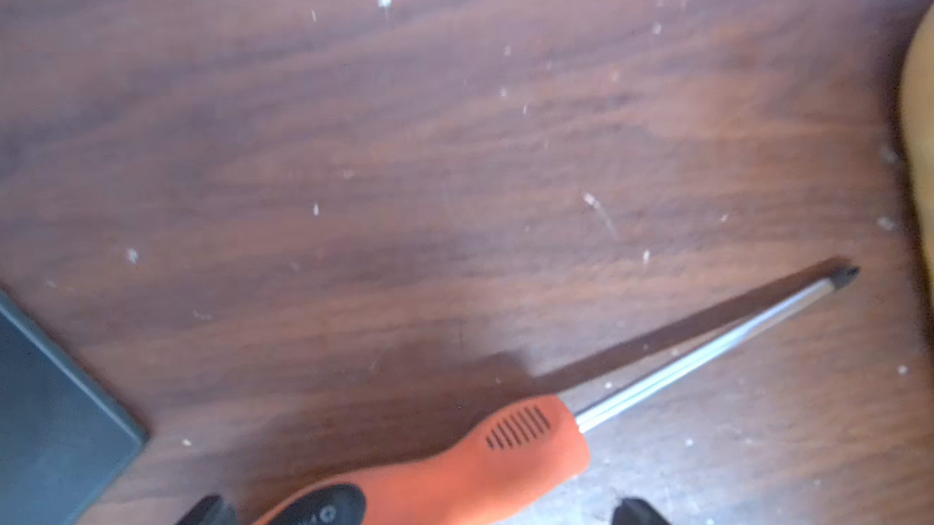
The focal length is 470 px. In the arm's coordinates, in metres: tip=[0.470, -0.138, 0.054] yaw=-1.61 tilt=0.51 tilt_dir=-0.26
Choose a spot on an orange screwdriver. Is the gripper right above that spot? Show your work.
Orange screwdriver: at (472, 460)
Spot straight below the gripper: (408, 460)
Gap right in the image ≈ 0.016 m
Gap up in the image ≈ 0.000 m
Image right, in the arm's axes = (cos(yaw), sin(yaw)) = (cos(-1.61), sin(-1.61)) = (-0.039, -0.999)
Image up, in the arm's axes = (-sin(yaw), cos(yaw)) = (0.999, -0.039)
Move = gap right × image right + gap up × image up = 0.016 × (-0.039, -0.999) + 0.000 × (0.999, -0.039) = (-0.001, -0.016) m
Goal = tip + move = (0.470, -0.138) + (-0.001, -0.016) = (0.469, -0.154) m
Distance to move = √((-0.001)² + (-0.016)²) = 0.016 m
Lined up (within 0.02 m)? 0.016 < 0.02, so yes
